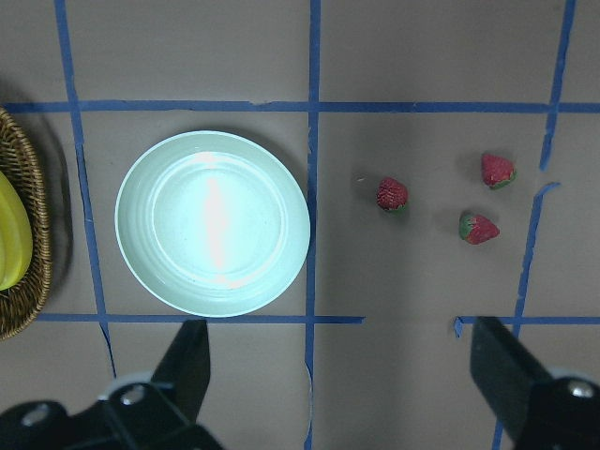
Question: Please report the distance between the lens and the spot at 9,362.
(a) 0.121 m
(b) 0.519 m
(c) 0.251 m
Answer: (b)

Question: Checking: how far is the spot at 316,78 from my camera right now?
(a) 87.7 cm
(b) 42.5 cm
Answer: (b)

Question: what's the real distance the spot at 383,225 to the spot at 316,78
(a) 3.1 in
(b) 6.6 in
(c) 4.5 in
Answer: (b)

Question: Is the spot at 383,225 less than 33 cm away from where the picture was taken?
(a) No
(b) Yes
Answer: (a)

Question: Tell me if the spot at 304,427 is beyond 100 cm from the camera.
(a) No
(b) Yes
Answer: (a)

